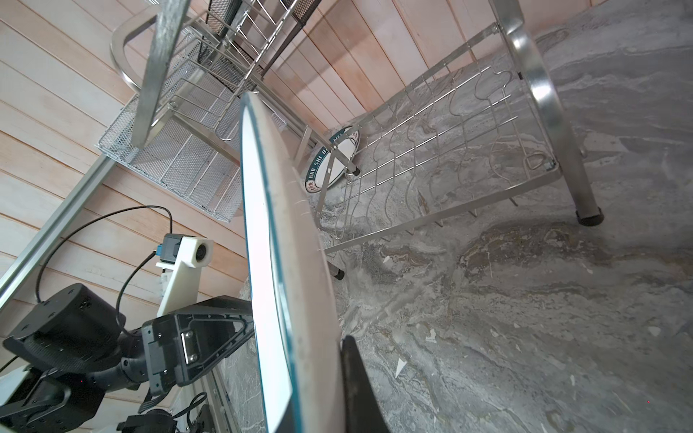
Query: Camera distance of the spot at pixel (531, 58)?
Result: It's roughly 6.4 inches from the lens.
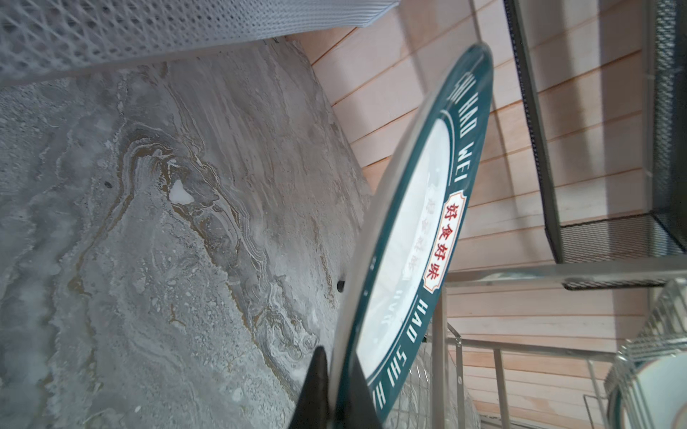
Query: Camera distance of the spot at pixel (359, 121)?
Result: It's roughly 16.5 inches from the lens.
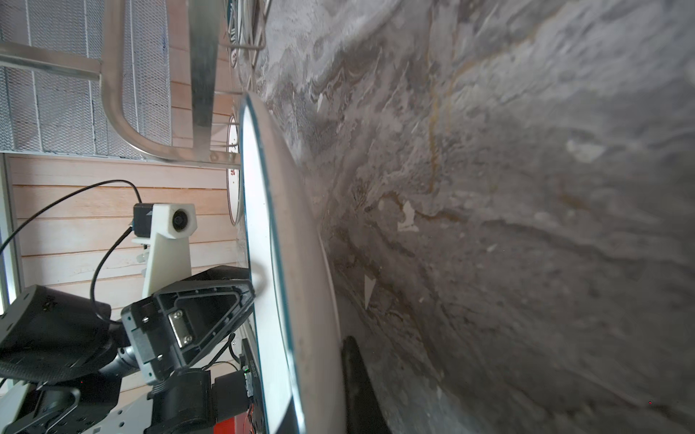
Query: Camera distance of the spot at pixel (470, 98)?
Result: It's roughly 3.3 inches from the lens.
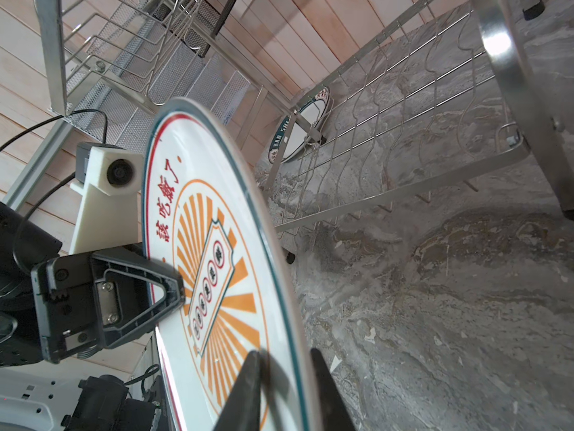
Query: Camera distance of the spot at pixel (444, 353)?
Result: It's roughly 8.2 inches from the lens.
